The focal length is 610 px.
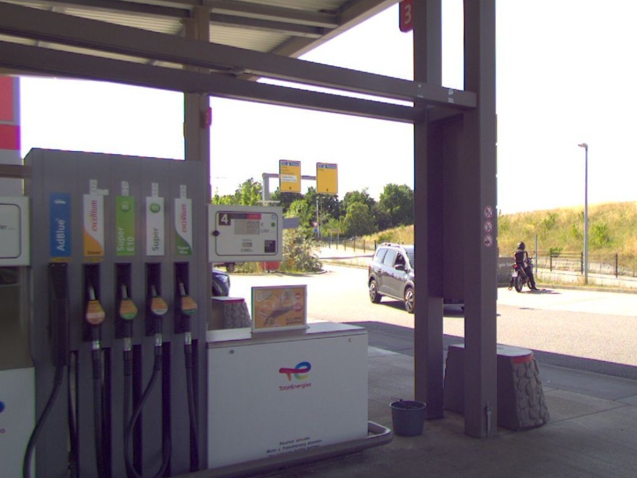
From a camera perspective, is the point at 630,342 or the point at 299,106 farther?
the point at 630,342

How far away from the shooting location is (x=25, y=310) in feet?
12.0

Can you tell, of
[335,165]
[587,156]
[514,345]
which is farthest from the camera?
[335,165]

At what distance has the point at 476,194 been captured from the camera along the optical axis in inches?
193

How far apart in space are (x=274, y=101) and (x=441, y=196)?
173cm

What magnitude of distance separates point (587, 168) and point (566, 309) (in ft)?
27.7

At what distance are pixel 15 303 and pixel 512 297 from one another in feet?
55.1

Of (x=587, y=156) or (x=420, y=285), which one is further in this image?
(x=587, y=156)

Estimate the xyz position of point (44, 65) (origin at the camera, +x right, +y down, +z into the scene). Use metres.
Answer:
(-1.66, -1.03, 4.08)

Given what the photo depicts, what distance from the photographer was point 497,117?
492 cm

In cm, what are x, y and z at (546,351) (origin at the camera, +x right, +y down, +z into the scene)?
(341, 162, 876)

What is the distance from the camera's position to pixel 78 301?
12.0 feet

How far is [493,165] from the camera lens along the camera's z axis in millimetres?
4896

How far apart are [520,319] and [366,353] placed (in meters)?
5.35

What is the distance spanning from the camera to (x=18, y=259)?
138 inches

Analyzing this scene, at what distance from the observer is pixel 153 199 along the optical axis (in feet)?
12.6

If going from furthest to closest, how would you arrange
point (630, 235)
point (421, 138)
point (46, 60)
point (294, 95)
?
point (630, 235) > point (421, 138) > point (294, 95) > point (46, 60)

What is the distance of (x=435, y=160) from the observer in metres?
5.50

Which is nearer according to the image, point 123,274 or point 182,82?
point 123,274

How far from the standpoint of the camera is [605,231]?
45.5 m

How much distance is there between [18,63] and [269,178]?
186 ft

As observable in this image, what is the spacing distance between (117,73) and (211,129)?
6834mm

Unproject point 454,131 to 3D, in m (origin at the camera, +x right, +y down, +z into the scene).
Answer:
(1.23, -0.94, 5.46)
